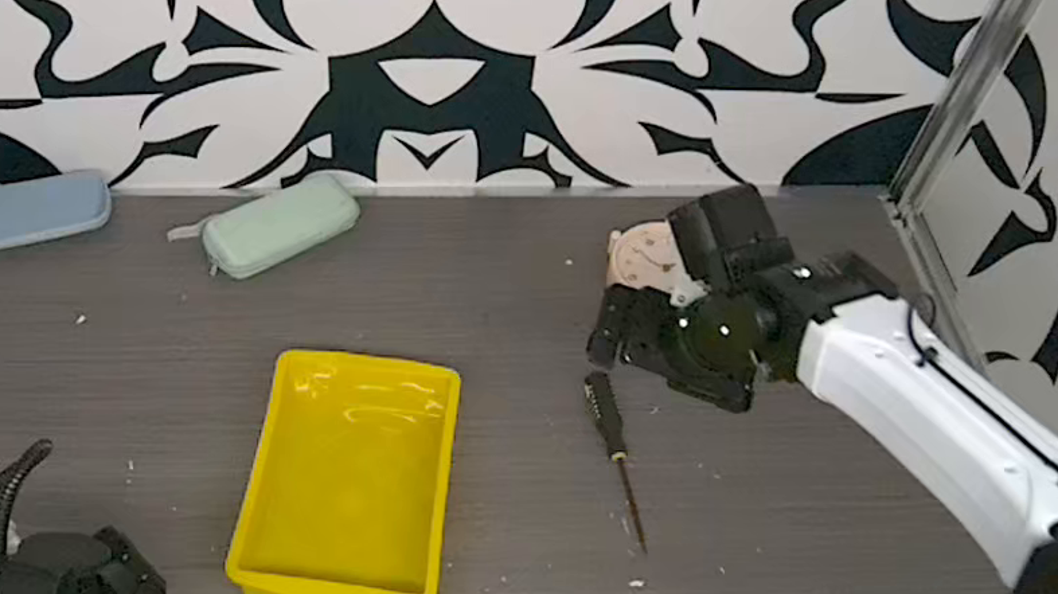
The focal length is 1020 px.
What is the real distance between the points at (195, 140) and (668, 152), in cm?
57.2
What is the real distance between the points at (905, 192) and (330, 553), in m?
0.85
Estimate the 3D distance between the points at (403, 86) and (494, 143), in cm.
13.8
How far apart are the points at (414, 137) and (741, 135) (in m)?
0.39
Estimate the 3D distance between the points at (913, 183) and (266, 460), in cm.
86.8
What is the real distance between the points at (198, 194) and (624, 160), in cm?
52.8
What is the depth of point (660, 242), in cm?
115.3
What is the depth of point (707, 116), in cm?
120.3
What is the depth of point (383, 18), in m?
1.10
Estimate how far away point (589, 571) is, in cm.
92.8
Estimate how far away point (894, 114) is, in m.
1.20
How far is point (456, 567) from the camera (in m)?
0.94
